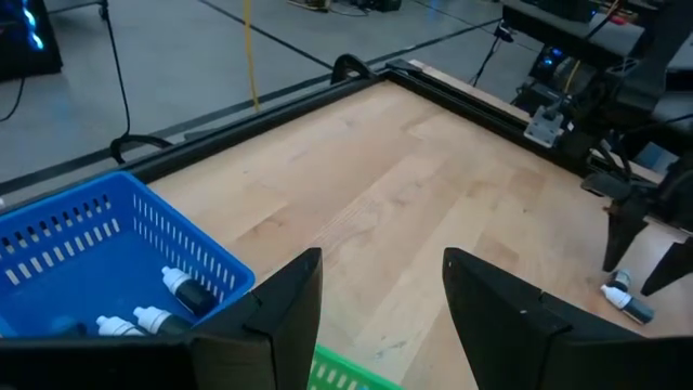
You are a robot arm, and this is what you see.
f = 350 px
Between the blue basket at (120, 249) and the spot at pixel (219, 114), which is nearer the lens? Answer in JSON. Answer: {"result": "blue basket at (120, 249)"}
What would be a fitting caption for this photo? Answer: A robot workspace seen from between a gripper's dark jaws, with a wooden tabletop and plastic baskets.
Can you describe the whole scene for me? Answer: A light wooden tabletop with a black frame edge is seen from between two dark gripper jaws. A blue basket on the left holds small black bottles with white tops, and the edge of a green one shows at the bottom. On the right, another robot gripper is by more small bottles on the table, with cables and equipment on the grey floor beyond.
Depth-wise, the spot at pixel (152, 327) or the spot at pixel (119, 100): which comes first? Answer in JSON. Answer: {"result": "spot at pixel (152, 327)"}
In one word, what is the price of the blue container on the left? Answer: Unknown
